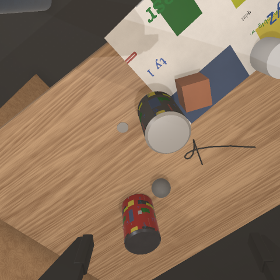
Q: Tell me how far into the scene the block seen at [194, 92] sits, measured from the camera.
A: Roughly 41.6 cm.
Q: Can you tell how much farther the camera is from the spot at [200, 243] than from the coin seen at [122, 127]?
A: Roughly 20.1 cm.
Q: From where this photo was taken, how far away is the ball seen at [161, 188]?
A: Roughly 52.2 cm.
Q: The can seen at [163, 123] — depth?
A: Roughly 36.9 cm.
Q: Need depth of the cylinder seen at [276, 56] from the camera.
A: Roughly 39.6 cm.
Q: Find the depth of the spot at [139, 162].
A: Roughly 53.0 cm.
